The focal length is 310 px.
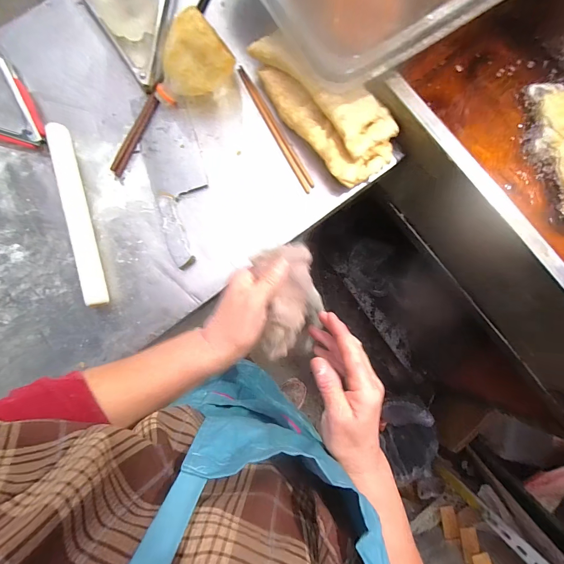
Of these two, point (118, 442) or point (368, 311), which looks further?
point (368, 311)

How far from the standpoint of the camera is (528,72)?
22.61 inches

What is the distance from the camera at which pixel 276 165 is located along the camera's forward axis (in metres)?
0.497

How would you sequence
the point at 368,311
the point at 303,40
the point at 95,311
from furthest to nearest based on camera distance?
the point at 368,311, the point at 95,311, the point at 303,40

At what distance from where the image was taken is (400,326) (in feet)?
3.613

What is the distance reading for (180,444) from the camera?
25.0cm

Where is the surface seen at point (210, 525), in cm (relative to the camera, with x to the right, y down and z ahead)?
(-4.1, 14.1, 18.2)

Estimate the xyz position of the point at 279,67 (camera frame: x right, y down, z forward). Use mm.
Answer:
(-4, -317, 463)

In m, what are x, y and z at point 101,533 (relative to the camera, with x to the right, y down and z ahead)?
(-0.093, 0.130, 0.162)

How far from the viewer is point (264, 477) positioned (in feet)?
0.798

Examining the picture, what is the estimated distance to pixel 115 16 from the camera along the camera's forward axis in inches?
18.81

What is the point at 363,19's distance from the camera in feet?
1.281

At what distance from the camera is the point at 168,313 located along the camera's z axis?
465 millimetres

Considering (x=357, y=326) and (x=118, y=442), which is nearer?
(x=118, y=442)

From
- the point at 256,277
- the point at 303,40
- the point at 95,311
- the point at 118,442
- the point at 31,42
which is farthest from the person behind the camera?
the point at 31,42

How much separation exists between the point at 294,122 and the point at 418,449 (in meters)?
0.978

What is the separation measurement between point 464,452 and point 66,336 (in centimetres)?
138.8

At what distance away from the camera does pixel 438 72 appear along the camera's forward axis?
1.933 ft

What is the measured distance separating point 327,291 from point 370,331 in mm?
222

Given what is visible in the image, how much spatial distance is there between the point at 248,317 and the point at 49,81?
565 millimetres

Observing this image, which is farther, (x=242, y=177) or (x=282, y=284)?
(x=242, y=177)

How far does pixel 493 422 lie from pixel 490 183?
1.006 m

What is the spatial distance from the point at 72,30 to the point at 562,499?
6.455 feet
